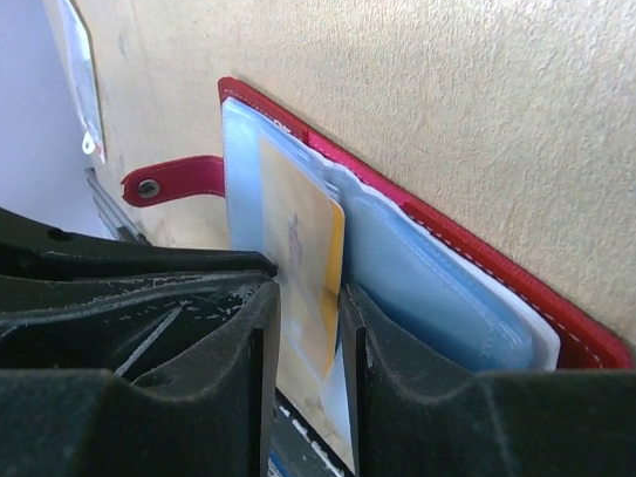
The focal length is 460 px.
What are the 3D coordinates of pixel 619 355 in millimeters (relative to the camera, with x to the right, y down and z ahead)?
(53, 21, 81)

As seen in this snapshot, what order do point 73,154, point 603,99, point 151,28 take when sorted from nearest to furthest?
point 603,99
point 151,28
point 73,154

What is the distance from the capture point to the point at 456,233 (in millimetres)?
105

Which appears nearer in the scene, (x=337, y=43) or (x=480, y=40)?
(x=480, y=40)

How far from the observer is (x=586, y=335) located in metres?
0.084

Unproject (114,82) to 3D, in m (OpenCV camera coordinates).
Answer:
(-0.161, -0.123, 0.359)

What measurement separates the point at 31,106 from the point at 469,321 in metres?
0.668

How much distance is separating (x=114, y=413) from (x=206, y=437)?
19 millimetres

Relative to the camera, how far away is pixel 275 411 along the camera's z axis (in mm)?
265

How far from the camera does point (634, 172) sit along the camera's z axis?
7.2 centimetres

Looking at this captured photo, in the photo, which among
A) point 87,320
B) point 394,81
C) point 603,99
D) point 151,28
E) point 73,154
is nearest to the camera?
point 603,99

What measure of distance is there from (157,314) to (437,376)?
115 millimetres

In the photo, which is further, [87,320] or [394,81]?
[87,320]

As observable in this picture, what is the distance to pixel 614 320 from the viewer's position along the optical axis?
0.082 meters

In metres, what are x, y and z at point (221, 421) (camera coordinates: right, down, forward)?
(-0.013, 0.024, 0.060)

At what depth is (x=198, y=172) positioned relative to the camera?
213mm

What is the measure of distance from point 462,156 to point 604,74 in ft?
0.106

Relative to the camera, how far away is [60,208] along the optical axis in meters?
0.663

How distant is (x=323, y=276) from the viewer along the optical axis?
0.501ft

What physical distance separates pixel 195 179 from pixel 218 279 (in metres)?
0.068

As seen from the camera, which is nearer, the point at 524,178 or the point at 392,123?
the point at 524,178

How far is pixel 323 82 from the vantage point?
5.19 inches

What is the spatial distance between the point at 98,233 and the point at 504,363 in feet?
2.364
